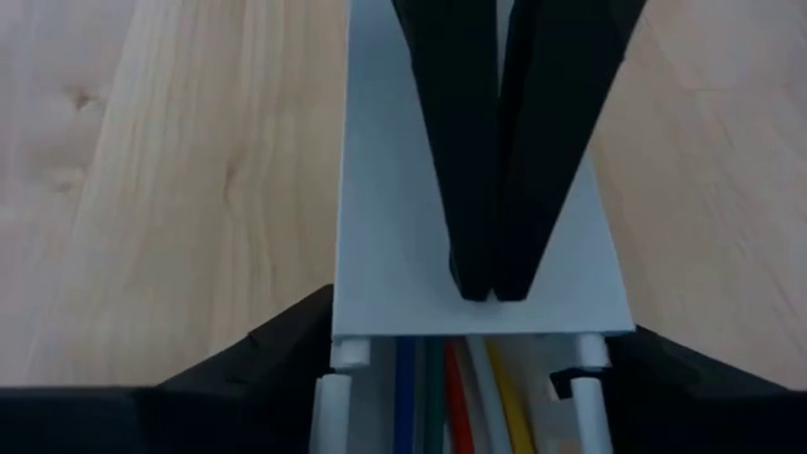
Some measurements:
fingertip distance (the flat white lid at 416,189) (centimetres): 3.8
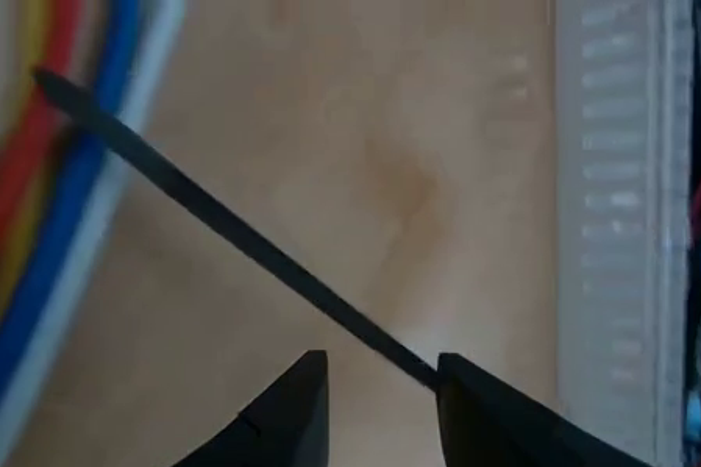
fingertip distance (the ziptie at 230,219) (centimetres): 4.6
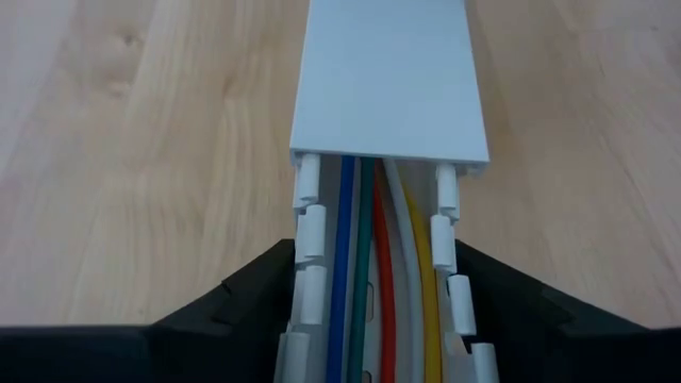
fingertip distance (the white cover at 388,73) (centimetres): 5.4
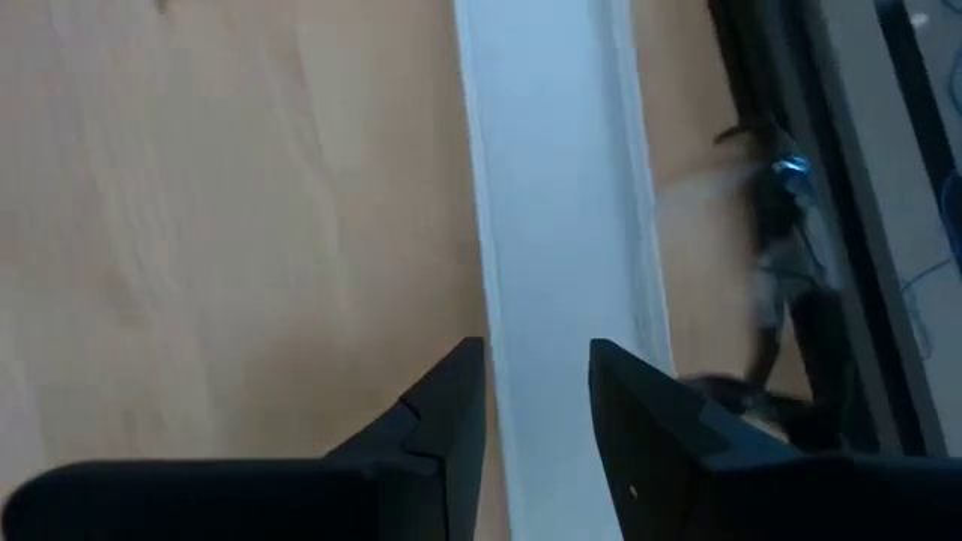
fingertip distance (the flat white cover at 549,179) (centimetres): 6.4
